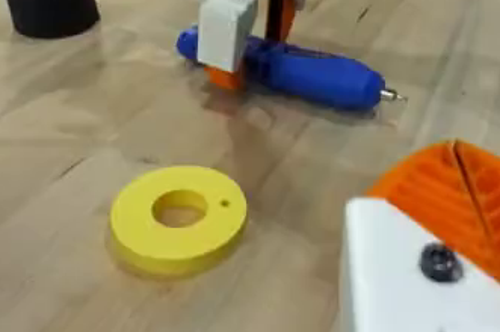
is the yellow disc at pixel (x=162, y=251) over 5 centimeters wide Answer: Yes
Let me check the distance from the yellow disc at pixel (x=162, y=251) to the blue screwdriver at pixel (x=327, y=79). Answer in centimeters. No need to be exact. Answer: 22 centimeters
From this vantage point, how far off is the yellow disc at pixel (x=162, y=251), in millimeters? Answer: 336 millimeters
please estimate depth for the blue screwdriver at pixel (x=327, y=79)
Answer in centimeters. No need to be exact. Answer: 49 centimeters
